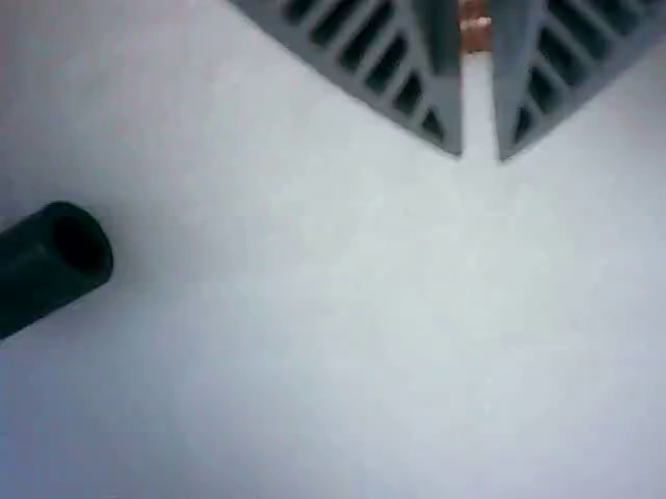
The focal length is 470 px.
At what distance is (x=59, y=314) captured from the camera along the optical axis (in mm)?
193

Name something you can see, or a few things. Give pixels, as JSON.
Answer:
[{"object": "bolt", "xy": [474, 25]}]
